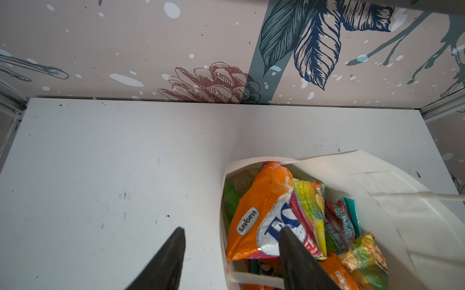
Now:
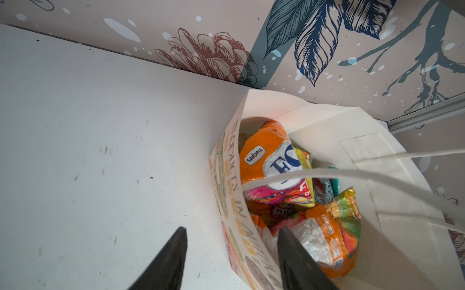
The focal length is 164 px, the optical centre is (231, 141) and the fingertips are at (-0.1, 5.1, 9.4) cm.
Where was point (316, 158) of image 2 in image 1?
[329, 187]
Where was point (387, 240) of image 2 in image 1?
[427, 289]
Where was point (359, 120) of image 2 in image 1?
[365, 159]
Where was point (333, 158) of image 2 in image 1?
[348, 188]
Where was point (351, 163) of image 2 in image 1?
[369, 196]
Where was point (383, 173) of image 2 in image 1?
[407, 211]
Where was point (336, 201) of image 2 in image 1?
[351, 251]
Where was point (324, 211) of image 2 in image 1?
[338, 265]
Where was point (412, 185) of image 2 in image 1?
[445, 228]
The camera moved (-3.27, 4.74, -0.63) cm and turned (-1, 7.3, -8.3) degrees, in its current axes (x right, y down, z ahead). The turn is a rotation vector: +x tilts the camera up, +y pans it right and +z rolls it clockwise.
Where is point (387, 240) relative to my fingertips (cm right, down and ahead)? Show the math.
Match in image 1: (427, 289)
Lens distortion: small
Corrected for the turn = (427, 289) rotated by (1, -7.3, 8.3) degrees = (362, 289)
Disparity in y = 289 - 240 = 49 px
Pixels from centre = 289 - 141 = 148 px
Depth = (focal length · move down - pixels from centre · move ahead) / disparity = (164 · 4.74 - 148 · (-0.63)) / 49 = (777.36 - (-93.24)) / 49 = 870.6 / 49 = 17.8 cm
Right of the camera ≈ 16.9 cm
Down from the camera ≈ 10.1 cm
From the fingertips = (right, down, depth) - fingertips = (16.9, 10.1, 17.8) - (-0.1, 5.1, 9.4) = (17.0, 5.0, 8.4) cm
Between the fingers? no
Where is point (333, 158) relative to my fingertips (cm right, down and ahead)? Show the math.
Match in image 1: (348, 188)
Lens distortion: small
Corrected for the turn = (348, 188) rotated by (1, -7.3, 8.3) degrees = (312, 195)
Disparity in y = 195 - 158 = 37 px
Pixels from centre = 195 - 141 = 54 px
Depth = (focal length · move down - pixels from centre · move ahead) / disparity = (164 · 4.74 - 54 · (-0.63)) / 37 = (777.36 - (-34.02)) / 37 = 811.38 / 37 = 21.9 cm
Right of the camera ≈ 13.7 cm
Down from the camera ≈ 2.1 cm
From the fingertips = (right, down, depth) - fingertips = (13.7, 2.1, 21.9) - (-0.1, 5.1, 9.4) = (13.8, -3.0, 12.5) cm
Between the fingers? no
